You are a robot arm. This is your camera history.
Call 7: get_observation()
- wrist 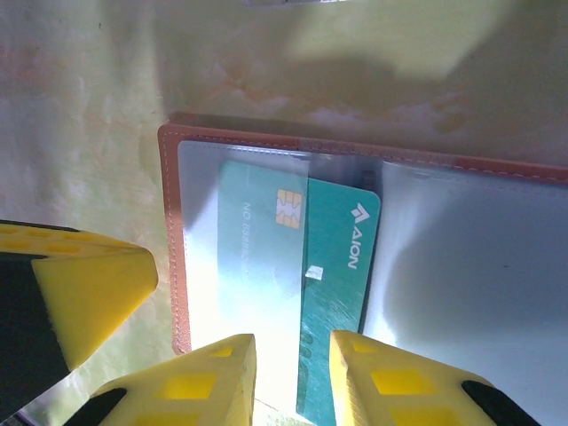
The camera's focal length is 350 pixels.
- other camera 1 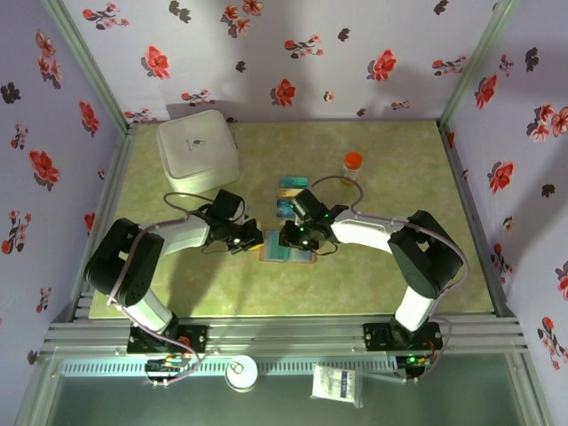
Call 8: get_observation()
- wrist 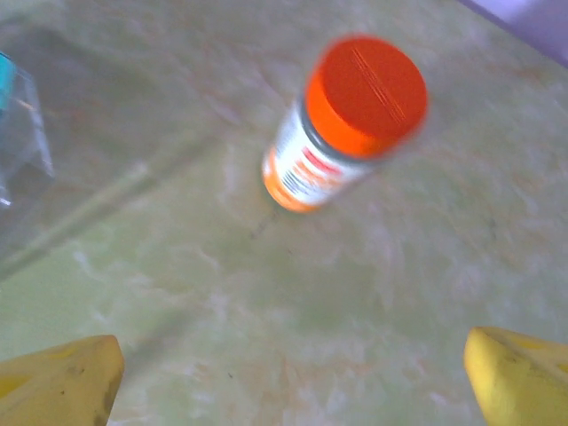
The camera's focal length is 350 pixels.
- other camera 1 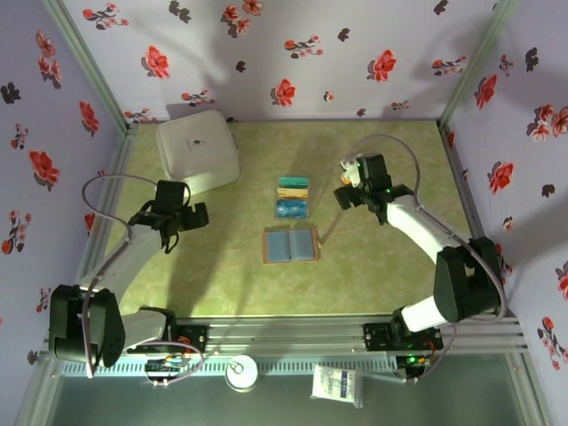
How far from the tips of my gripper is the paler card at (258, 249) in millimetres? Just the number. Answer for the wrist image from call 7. 35
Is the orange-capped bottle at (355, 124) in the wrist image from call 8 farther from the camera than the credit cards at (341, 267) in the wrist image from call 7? yep
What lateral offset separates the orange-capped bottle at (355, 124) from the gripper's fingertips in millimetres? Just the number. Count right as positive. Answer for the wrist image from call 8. +26
